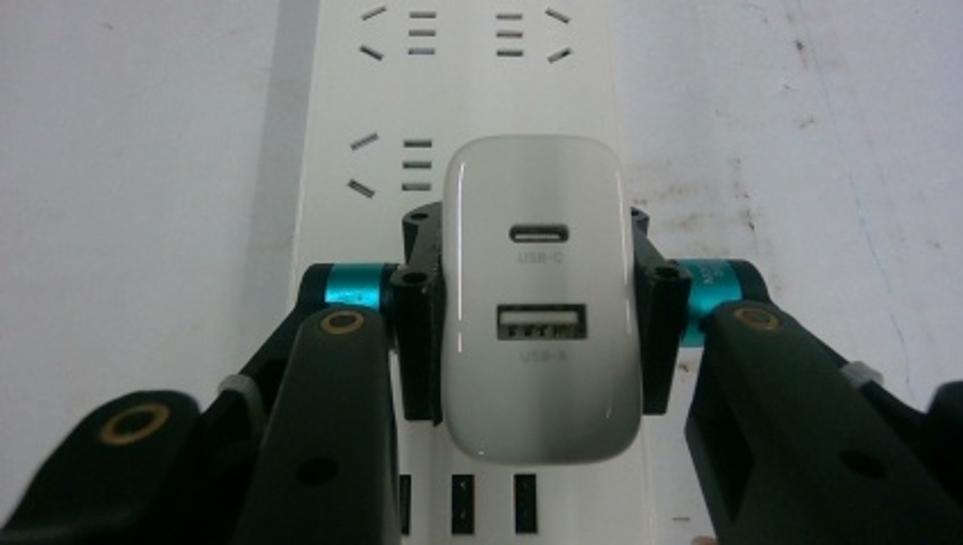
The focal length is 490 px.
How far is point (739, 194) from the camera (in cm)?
16.2
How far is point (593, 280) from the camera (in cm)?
8.9
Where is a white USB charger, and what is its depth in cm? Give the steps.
Position in the image: (539, 298)
Edges: (541, 135), (541, 464)
Size in the image = 464 - 135 = 329 px
Physical size: about 6.1 cm
Depth = focal length * physical size / size in the image = 490 * 6.1 / 329 = 9.1 cm
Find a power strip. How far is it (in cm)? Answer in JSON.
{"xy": [464, 94], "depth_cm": 13.6}
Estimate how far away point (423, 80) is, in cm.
13.7
